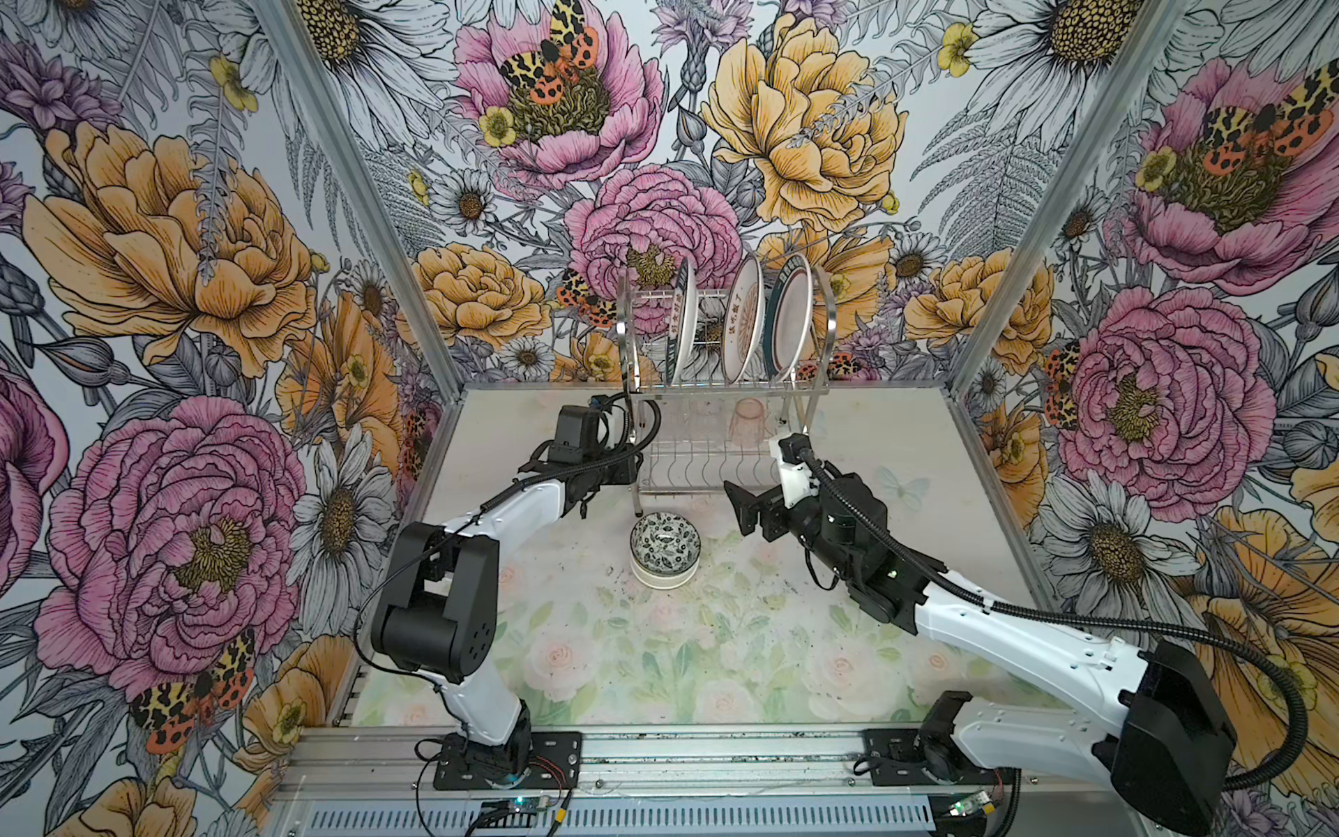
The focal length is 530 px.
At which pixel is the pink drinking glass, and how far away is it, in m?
(746, 423), 1.026 m
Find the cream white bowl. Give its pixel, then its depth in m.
(677, 579), 0.854 m
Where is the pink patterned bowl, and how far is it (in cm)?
(663, 542), 92.4 cm
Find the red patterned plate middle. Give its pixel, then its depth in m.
(738, 312), 0.902 m
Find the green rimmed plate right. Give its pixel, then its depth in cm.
(791, 312), 90.6 cm
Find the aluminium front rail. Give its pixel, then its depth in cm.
(618, 759), 76.6 cm
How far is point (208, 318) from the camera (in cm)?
63.0
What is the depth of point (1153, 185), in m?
0.771
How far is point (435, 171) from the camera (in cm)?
91.6
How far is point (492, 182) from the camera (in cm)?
93.1
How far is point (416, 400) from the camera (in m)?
1.135
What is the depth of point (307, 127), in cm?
80.5
